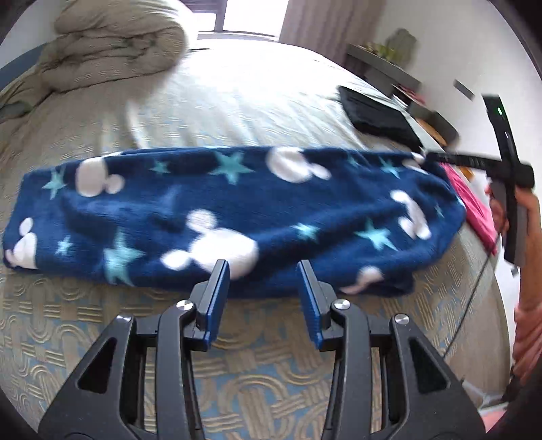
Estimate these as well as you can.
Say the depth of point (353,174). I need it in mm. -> 308mm
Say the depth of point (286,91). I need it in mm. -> 518mm
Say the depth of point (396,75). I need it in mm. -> 1452mm
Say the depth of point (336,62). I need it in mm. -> 2037mm
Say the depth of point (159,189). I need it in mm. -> 240mm
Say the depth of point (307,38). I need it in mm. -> 1669mm
